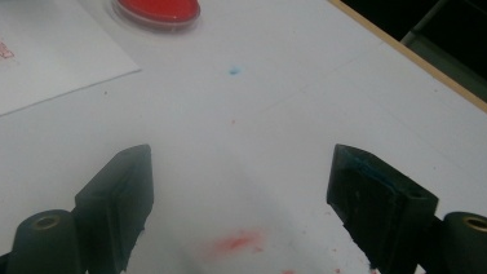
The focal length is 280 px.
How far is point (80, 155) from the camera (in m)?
0.16
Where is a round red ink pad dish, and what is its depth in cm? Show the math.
Pixel: (162, 14)
Edge pixels: (122, 14), (198, 14)
Size in the image = 198 − 122 = 76 px
Real size ≈ 6.6 cm
Depth = focal length × real size / size in the image = 280 × 6.6 / 76 = 24.3 cm
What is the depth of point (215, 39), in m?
0.26
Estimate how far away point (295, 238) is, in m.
0.17
